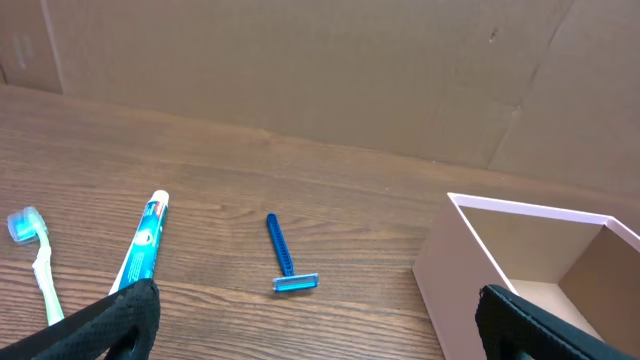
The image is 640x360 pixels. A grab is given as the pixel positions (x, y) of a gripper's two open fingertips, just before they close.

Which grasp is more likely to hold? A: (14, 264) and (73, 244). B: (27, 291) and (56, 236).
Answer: A

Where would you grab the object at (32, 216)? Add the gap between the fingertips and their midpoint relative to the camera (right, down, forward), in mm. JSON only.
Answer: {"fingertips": [[14, 270], [69, 251]], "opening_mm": 37, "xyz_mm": [-242, 69, 280]}

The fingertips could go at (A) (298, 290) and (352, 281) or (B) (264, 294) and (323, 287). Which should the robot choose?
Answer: B

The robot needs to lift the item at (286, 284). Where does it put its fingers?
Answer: [[257, 289], [329, 292]]

